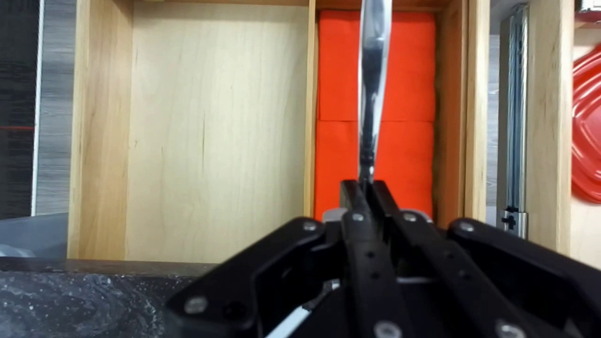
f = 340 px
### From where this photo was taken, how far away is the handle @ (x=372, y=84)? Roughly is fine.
~15 cm

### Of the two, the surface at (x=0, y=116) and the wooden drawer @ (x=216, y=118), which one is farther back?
The surface at (x=0, y=116)

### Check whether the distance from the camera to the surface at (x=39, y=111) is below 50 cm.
No

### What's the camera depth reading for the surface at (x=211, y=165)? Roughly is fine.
~39 cm

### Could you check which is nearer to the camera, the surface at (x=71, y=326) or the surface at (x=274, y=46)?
The surface at (x=71, y=326)

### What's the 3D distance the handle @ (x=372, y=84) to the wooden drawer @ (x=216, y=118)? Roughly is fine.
~28 cm

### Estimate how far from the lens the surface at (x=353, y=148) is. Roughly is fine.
~38 cm

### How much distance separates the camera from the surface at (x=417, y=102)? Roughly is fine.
~38 cm

